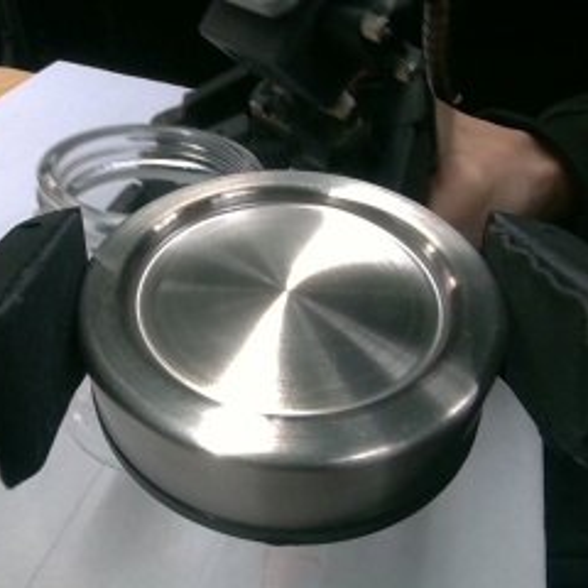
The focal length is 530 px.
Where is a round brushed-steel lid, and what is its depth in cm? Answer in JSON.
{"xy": [290, 305], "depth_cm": 9.6}
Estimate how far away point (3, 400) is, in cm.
7.5
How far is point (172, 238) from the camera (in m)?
0.108
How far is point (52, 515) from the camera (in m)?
0.237
